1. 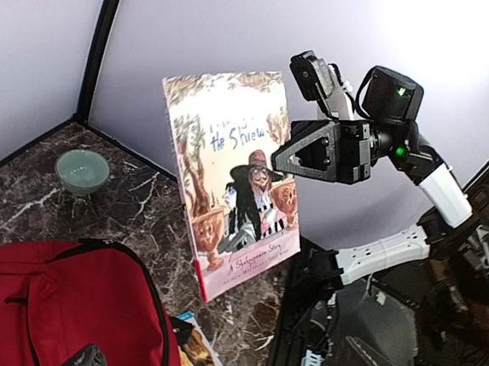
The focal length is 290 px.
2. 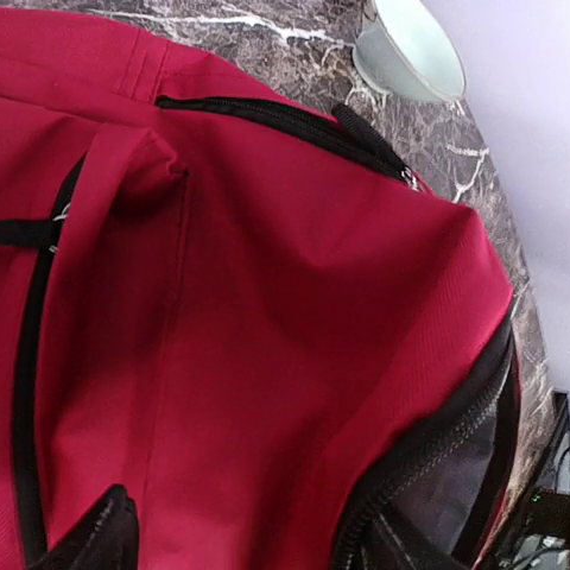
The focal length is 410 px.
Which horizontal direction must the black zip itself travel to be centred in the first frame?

Right.

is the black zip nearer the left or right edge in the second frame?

Right.

